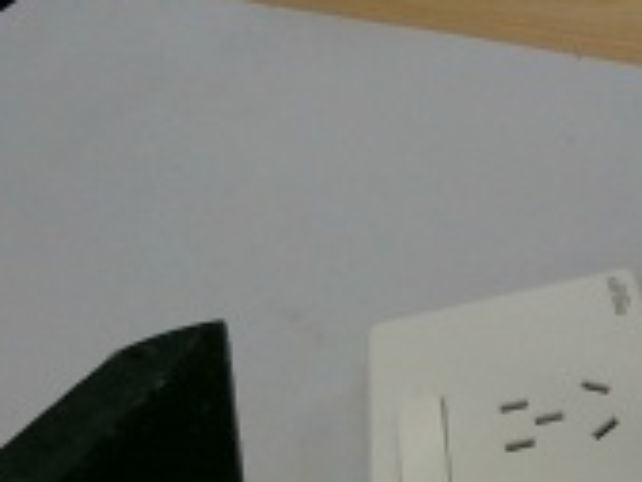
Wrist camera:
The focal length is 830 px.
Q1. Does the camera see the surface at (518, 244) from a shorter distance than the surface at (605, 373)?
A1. no

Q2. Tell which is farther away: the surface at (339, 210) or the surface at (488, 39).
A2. surface at (488, 39)

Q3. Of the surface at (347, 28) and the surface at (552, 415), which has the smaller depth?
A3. surface at (552, 415)

